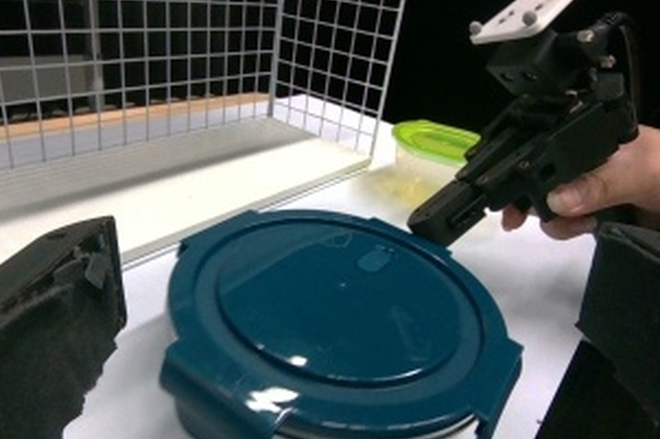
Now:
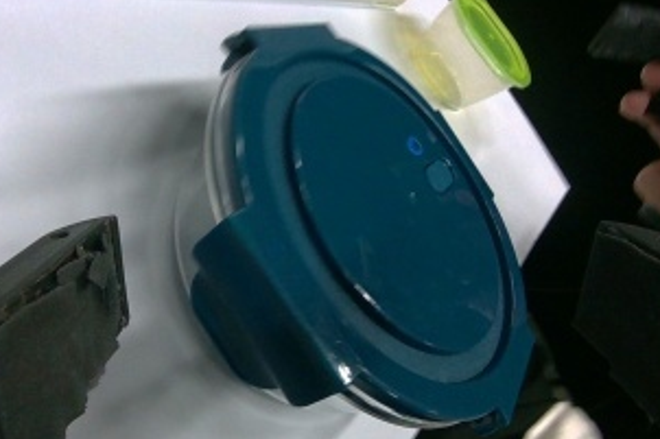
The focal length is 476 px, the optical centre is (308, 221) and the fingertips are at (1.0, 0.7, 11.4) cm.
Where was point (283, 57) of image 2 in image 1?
[212, 244]
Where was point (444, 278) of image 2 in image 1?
[388, 328]
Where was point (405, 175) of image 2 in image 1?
[333, 271]
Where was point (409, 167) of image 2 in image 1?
[338, 264]
